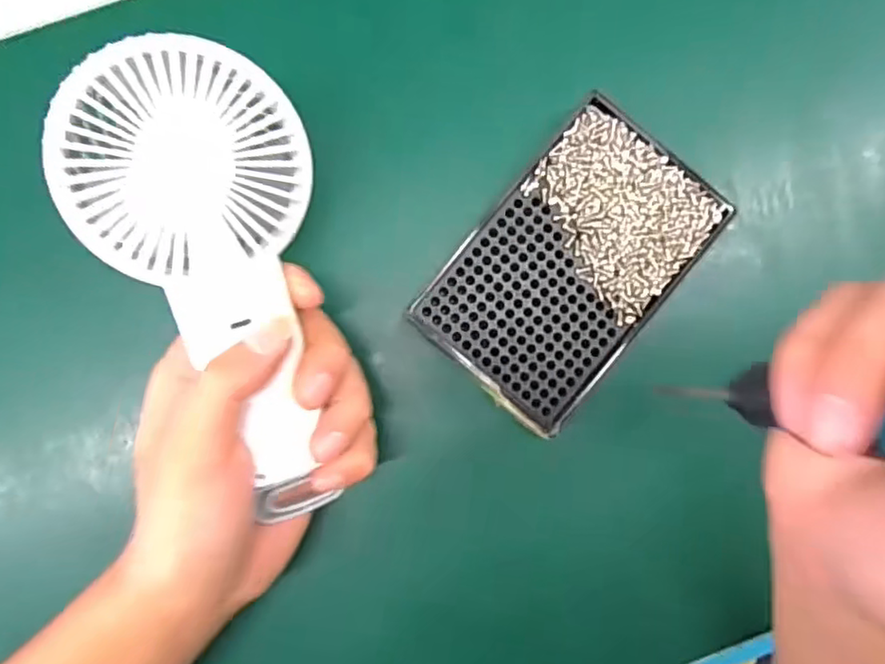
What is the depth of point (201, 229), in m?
0.198
